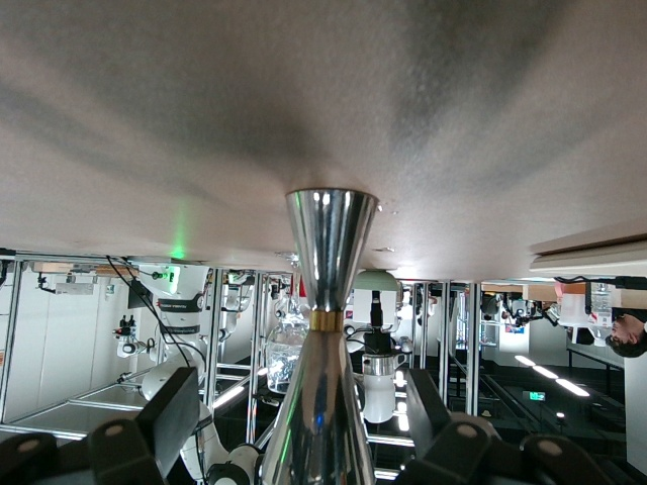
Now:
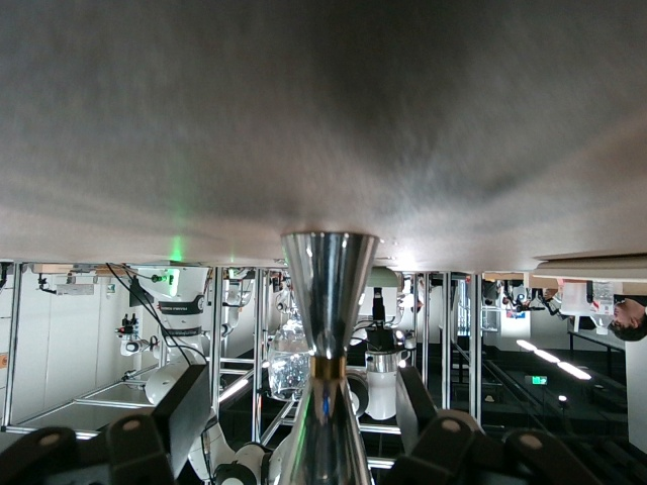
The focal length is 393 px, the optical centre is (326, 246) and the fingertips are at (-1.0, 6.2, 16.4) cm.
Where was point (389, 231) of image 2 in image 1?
[389, 189]
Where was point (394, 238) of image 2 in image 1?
[393, 203]
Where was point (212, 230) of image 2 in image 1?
[217, 188]
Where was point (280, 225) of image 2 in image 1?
[285, 178]
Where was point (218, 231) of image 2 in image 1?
[223, 189]
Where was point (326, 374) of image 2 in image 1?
[326, 328]
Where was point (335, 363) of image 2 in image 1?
[333, 319]
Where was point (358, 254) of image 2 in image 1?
[359, 212]
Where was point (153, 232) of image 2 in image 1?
[155, 206]
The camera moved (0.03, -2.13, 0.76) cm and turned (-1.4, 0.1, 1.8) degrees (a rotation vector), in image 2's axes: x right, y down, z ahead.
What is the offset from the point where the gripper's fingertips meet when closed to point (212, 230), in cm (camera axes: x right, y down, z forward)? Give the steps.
In image 1: (217, 188)
Lens distortion: small
With the camera's turn undone = (217, 188) rotated by (1.4, -0.1, -1.8) degrees = (214, 182)
Parallax in y = 182 - 230 = -48 px
Pixels from centre = 182 - 246 = -64 px
Depth = (focal length * move down - pixels from centre * move ahead) / parallax = (393 * (-2.13) - (-64) * 0.76) / (-48) = (-837.09 - (-48.64)) / (-48) = -788.45 / (-48) = 16.4 cm
Right of the camera = (x - centre x) * depth / focal length = (212 - 326) * 16.4 / 393 = -4.8 cm
Down from the camera = (y - centre y) * depth / focal length = (230 - 246) * 16.4 / 393 = -0.7 cm
Offset = (right, down, depth) - fingertips = (-4.8, -0.7, 16.4) - (-1.0, 6.2, 16.4) = (-3.8, -6.9, 0.0) cm
If I closed now, would that point be between the fingertips? no
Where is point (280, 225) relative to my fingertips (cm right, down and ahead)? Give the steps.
In image 1: (285, 178)
Lens distortion: small
With the camera's turn undone = (285, 178) rotated by (1.4, -0.1, -1.8) degrees = (282, 169)
Parallax in y = 169 - 225 = -56 px
Pixels from centre = 169 - 246 = -77 px
Depth = (focal length * move down - pixels from centre * move ahead) / parallax = (393 * (-2.13) - (-77) * 0.76) / (-56) = (-837.09 - (-58.52)) / (-56) = -778.57 / (-56) = 13.9 cm
Right of the camera = (x - centre x) * depth / focal length = (280 - 326) * 13.9 / 393 = -1.6 cm
Down from the camera = (y - centre y) * depth / focal length = (225 - 246) * 13.9 / 393 = -0.7 cm
Offset = (right, down, depth) - fingertips = (-1.6, -0.7, 13.9) - (-1.0, 6.2, 16.4) = (-0.6, -6.9, -2.5) cm
If I closed now, would that point be between the fingertips? no
